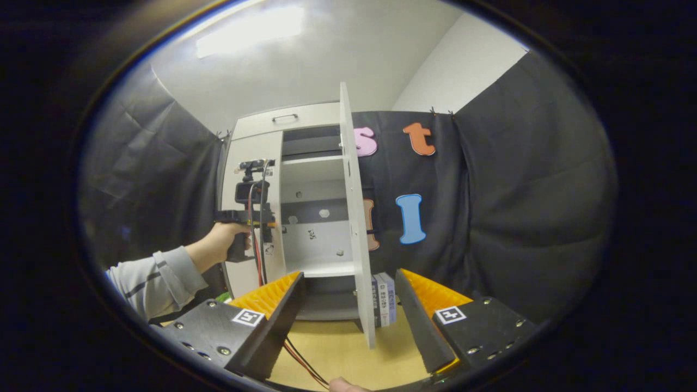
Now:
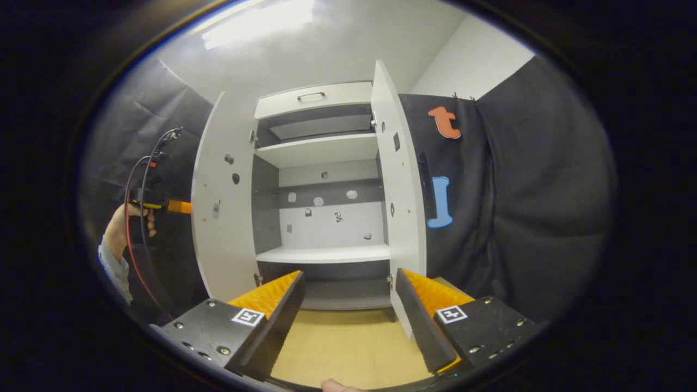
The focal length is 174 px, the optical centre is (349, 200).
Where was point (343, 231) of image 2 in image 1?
[316, 248]
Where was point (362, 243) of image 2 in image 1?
[335, 259]
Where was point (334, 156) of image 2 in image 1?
[306, 176]
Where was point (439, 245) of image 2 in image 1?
[413, 260]
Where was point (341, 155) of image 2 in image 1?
[313, 175]
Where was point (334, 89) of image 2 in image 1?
[307, 110]
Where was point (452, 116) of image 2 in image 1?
[427, 132]
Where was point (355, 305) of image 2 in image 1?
[327, 318]
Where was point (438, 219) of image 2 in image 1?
[407, 236]
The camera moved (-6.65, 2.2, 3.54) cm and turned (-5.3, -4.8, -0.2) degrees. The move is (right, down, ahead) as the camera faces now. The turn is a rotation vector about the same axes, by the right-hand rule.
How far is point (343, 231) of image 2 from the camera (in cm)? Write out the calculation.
Match in image 1: (316, 248)
Lens distortion: too large to triangulate
Depth: about 83.9 cm
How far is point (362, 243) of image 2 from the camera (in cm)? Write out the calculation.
Match in image 1: (335, 259)
Lens distortion: too large to triangulate
Depth: about 83.2 cm
